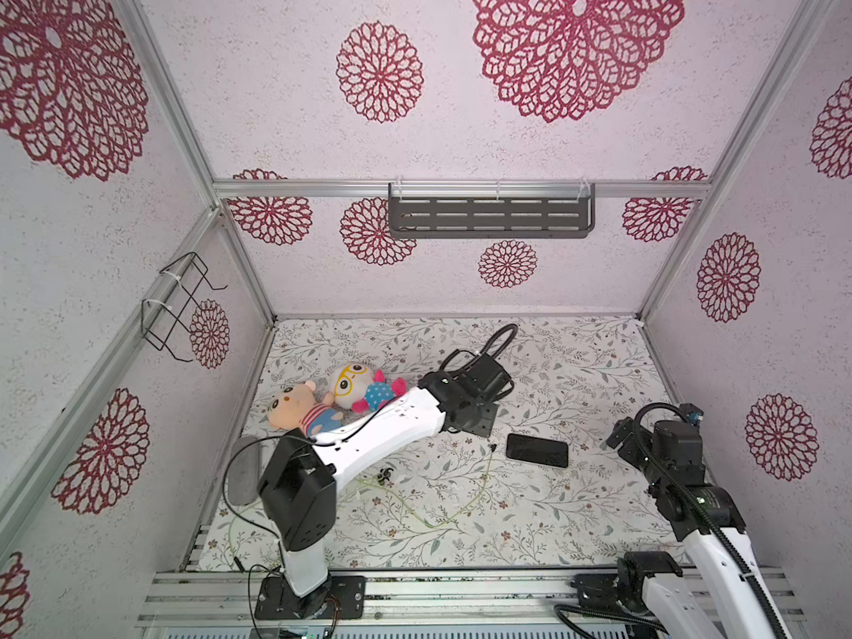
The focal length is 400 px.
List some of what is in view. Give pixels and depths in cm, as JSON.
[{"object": "black smartphone", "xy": [516, 444], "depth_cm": 96.6}]
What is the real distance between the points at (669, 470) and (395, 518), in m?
0.544
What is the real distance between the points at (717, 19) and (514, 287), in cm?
68.8
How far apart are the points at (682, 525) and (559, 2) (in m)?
0.877
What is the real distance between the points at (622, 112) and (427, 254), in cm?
55.5
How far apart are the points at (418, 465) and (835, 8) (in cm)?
115.1
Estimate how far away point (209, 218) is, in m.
0.932
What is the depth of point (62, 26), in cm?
58.6
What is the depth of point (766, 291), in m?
0.826
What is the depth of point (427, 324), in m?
1.227
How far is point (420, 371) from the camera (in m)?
1.108
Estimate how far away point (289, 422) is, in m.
0.929
